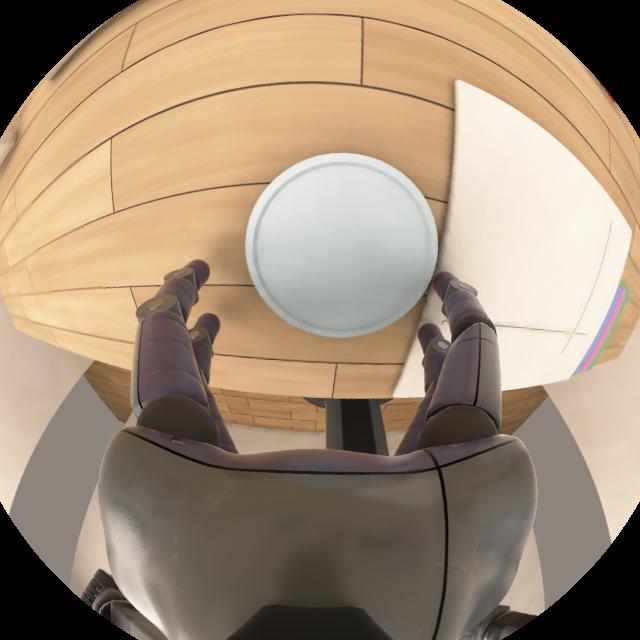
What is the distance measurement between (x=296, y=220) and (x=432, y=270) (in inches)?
3.36

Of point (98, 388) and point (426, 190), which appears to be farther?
point (98, 388)

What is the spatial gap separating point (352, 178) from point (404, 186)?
28mm

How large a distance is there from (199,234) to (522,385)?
447mm

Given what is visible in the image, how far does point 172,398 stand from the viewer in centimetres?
4.2

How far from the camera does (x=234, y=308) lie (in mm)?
186

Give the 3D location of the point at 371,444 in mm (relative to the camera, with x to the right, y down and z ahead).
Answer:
(188, 454, 707)

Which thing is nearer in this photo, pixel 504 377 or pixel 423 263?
pixel 423 263

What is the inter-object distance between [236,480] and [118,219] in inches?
9.50

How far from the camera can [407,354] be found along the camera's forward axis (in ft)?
0.693

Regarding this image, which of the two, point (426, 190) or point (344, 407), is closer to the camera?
point (426, 190)

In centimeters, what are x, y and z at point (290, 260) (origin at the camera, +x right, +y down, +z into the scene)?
(-1.7, -3.4, 12.3)

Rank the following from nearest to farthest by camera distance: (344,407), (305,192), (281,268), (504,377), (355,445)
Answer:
(305,192)
(281,268)
(504,377)
(355,445)
(344,407)

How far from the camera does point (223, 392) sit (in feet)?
4.706

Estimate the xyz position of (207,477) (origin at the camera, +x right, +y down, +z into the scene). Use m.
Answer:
(-0.018, 0.025, 0.026)

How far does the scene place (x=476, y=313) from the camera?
0.083m

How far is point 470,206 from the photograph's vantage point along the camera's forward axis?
0.123 m

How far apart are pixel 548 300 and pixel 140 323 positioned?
340mm

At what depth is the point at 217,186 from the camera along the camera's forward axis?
0.129 m

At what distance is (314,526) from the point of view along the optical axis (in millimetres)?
18

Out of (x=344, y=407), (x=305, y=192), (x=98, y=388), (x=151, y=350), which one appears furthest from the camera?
(x=98, y=388)

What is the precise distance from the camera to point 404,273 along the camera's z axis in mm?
125

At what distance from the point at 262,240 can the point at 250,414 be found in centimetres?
173.2
